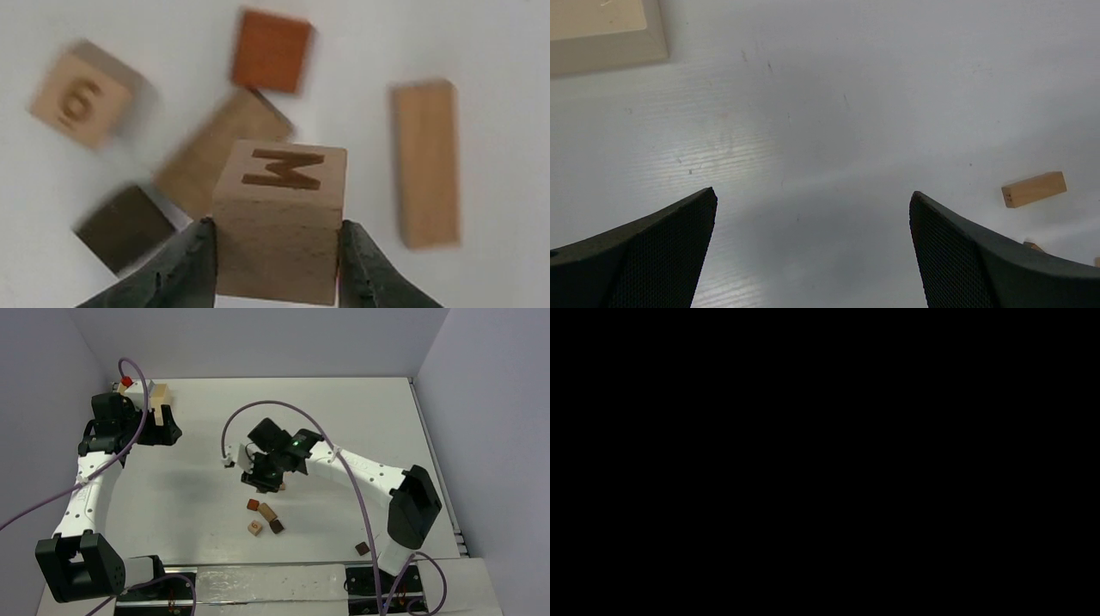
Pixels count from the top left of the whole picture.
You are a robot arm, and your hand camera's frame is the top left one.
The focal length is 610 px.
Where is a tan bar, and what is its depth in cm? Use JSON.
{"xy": [426, 163], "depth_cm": 26.1}
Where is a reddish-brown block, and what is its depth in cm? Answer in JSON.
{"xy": [272, 50], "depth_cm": 24.3}
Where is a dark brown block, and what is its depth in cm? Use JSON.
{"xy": [126, 228], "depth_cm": 26.2}
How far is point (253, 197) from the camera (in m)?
0.135
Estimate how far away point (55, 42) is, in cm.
25.2
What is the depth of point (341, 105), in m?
0.266
